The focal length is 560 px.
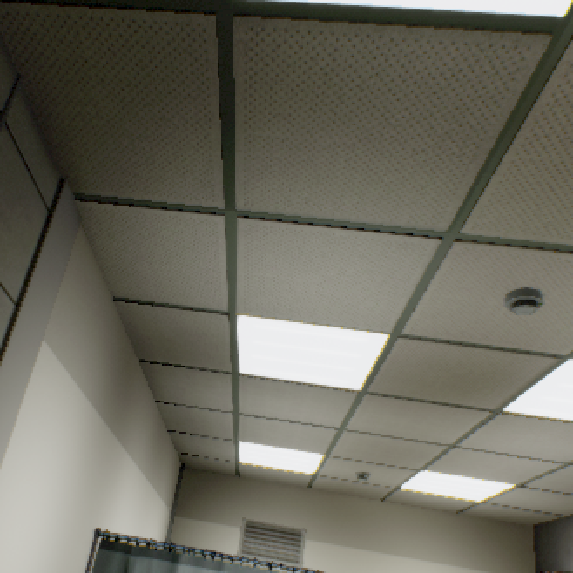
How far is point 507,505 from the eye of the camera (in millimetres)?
6997

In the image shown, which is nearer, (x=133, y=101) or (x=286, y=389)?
(x=133, y=101)

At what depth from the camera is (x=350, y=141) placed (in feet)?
7.44

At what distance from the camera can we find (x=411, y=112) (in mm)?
2136

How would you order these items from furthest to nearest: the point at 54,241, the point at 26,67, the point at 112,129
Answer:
1. the point at 54,241
2. the point at 112,129
3. the point at 26,67

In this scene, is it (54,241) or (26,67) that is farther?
(54,241)

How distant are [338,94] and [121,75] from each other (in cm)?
79

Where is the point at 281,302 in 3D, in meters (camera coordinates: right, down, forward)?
(-0.05, 0.11, 3.35)

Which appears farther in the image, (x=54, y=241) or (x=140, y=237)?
(x=140, y=237)

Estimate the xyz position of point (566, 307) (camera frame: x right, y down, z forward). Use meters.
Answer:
(1.39, 0.13, 3.10)

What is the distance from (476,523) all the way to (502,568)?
0.62 meters

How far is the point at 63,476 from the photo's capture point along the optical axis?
9.63 feet

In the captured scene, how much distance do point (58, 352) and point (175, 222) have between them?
0.90 m

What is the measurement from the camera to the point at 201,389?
479 centimetres

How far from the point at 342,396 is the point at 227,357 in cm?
103

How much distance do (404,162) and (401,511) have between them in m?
6.52

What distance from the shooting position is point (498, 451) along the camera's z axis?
522 cm

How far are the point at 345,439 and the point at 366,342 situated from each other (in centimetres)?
217

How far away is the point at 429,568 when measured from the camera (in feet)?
24.0

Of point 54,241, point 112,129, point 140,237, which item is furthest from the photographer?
point 140,237

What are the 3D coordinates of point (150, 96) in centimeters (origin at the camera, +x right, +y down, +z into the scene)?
(-53, -70, 215)

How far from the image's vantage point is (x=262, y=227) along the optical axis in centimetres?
276

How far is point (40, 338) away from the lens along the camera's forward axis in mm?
2439
